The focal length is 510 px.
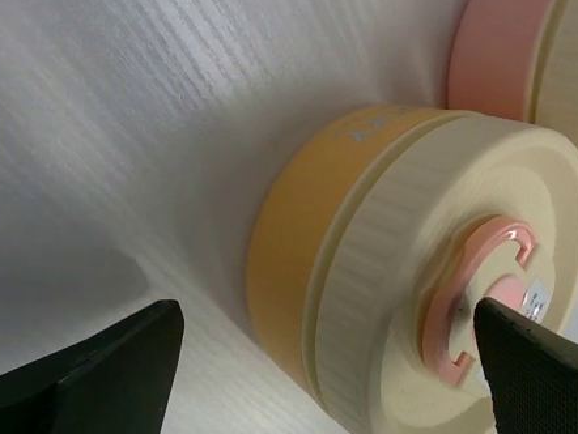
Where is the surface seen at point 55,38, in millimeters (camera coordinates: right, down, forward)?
(-55, -42, 127)

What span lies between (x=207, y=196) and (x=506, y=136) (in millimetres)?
90

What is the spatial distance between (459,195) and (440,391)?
0.065 metres

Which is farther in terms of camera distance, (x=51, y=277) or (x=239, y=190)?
(x=239, y=190)

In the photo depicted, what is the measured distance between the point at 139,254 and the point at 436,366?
92 mm

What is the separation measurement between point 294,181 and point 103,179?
56 mm

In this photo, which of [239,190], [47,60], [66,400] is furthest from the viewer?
[239,190]

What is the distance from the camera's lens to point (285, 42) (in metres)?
0.163

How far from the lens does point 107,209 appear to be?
144mm

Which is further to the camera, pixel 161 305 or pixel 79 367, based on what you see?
pixel 161 305

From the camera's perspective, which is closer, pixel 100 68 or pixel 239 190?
pixel 100 68

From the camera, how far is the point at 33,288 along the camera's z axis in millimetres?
138

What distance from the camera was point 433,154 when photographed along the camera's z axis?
5.45 inches

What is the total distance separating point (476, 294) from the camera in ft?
0.472

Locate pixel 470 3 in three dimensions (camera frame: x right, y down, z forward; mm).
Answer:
(70, -83, 198)

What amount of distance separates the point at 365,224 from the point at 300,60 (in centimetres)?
6.4

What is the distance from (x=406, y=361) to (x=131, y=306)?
0.083 metres

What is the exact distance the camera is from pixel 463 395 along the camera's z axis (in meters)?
0.164

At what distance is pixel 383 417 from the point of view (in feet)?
0.448

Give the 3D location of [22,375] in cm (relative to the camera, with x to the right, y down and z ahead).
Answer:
(-4.7, 2.8, 9.1)

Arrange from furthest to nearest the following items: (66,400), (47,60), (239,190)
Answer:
1. (239,190)
2. (47,60)
3. (66,400)

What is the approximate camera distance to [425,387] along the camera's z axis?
0.149m

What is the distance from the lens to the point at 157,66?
14.2 cm
